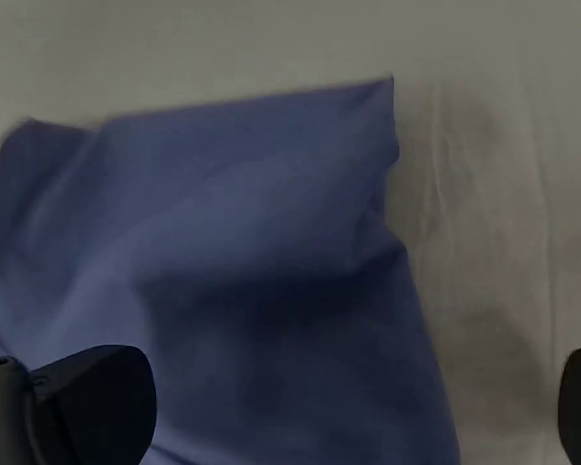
- Calculate the distance from the surface at 278,233 to the surface at 418,165.
Options: 5 cm | 3 cm
- 5 cm
- Calculate the distance from the surface at 397,406 to the surface at 541,394.
Options: 7 cm | 4 cm | 3 cm
- 4 cm
- Calculate the distance from the surface at 157,206 to the surface at 233,147.
Options: 8 cm | 4 cm | 17 cm
- 4 cm
- Distance of the surface at 418,165 from camera < 8 cm?
Options: Yes | No
- No
- What's the range from the camera to the surface at 233,147?
Options: 13 cm | 24 cm
- 13 cm
- Could you estimate how far the surface at 397,406 is from the camera?
Options: 5 cm | 10 cm
- 10 cm
